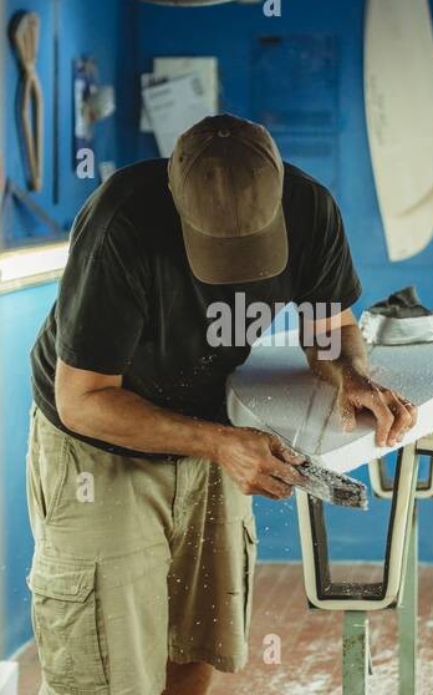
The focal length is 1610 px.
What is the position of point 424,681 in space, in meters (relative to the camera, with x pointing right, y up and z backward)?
(0.62, -0.99, -4.76)

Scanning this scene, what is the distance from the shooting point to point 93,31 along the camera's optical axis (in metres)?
5.68

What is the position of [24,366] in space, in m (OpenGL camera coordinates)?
(-0.56, -0.06, -4.75)

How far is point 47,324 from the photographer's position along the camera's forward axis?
3109 mm

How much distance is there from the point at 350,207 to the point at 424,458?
144 cm

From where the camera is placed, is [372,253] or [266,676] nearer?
[266,676]

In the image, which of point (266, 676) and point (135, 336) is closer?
point (135, 336)

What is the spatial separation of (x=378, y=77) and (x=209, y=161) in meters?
3.42

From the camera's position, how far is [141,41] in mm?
6175

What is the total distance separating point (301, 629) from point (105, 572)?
2569 millimetres

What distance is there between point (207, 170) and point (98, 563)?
0.74 metres

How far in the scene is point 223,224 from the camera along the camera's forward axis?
8.94 ft

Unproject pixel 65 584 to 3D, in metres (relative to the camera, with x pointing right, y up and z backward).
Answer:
(-0.27, -0.43, -2.91)

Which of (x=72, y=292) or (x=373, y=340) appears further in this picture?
(x=373, y=340)

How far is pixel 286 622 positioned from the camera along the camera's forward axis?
546cm

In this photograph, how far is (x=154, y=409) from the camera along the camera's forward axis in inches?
111

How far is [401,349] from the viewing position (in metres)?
3.57

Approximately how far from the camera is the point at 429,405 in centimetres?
294

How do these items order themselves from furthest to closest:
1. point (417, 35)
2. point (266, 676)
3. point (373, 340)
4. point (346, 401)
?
point (417, 35)
point (266, 676)
point (373, 340)
point (346, 401)

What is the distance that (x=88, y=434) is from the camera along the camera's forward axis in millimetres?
2835

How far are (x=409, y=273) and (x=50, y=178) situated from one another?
5.39 ft

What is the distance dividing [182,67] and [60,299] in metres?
3.38

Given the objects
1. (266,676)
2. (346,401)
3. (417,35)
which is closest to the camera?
(346,401)
